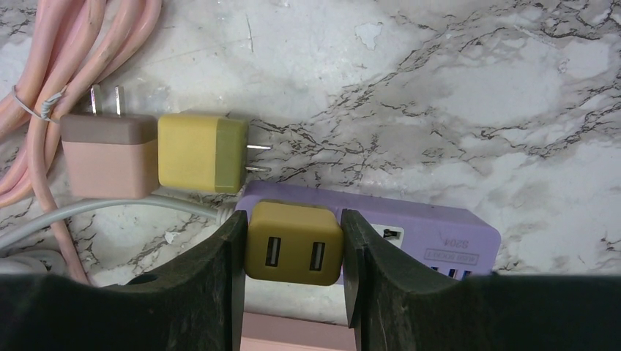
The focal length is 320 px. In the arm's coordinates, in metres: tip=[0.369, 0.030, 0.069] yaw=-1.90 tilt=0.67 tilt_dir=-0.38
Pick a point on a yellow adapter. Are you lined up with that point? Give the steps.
Yellow adapter: at (294, 241)
Going straight down, the gripper lands at: (298, 216)
Offset right in the image ≈ -0.002 m
Offset up in the image ≈ 0.000 m
Image right, in the arm's axes = (cos(yaw), sin(yaw)) = (cos(-1.90), sin(-1.90)) = (-0.323, -0.946)
Image up, in the arm's axes = (-sin(yaw), cos(yaw)) = (0.946, -0.323)
Move = offset right * image right + offset up * image up = -0.002 * (-0.323, -0.946) + 0.000 * (0.946, -0.323) = (0.001, 0.002) m
Goal = tip + move = (0.369, 0.030) + (0.001, 0.002) = (0.370, 0.032) m
Length of the move = sqrt(0.001^2 + 0.002^2) = 0.002 m
Lined up (within 0.02 m)? 0.002 < 0.02, so yes
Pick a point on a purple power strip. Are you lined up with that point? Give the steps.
Purple power strip: at (441, 234)
Going straight down, the gripper lands at: (298, 216)
Offset right in the image ≈ 0.084 m
Offset up in the image ≈ -0.023 m
Image right, in the arm's axes = (cos(yaw), sin(yaw)) = (cos(-1.90), sin(-1.90)) = (-0.323, -0.946)
Image up, in the arm's axes = (-sin(yaw), cos(yaw)) = (0.946, -0.323)
Move = offset right * image right + offset up * image up = 0.084 * (-0.323, -0.946) + (-0.023) * (0.946, -0.323) = (-0.049, -0.072) m
Goal = tip + move = (0.369, 0.030) + (-0.049, -0.072) = (0.320, -0.042) m
Length of the move = sqrt((-0.049)^2 + (-0.072)^2) = 0.087 m
Lined up (within 0.02 m)? 0.087 >= 0.02, so no
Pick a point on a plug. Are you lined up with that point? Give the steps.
Plug: at (203, 146)
Going straight down, the gripper lands at: (298, 216)
Offset right in the image ≈ -0.049 m
Offset up in the image ≈ 0.030 m
Image right, in the arm's axes = (cos(yaw), sin(yaw)) = (cos(-1.90), sin(-1.90)) = (-0.323, -0.946)
Image up, in the arm's axes = (-sin(yaw), cos(yaw)) = (0.946, -0.323)
Move = offset right * image right + offset up * image up = -0.049 * (-0.323, -0.946) + 0.030 * (0.946, -0.323) = (0.044, 0.037) m
Goal = tip + move = (0.369, 0.030) + (0.044, 0.037) = (0.413, 0.067) m
Length of the move = sqrt(0.044^2 + 0.037^2) = 0.057 m
Lined up (within 0.02 m)? 0.057 >= 0.02, so no
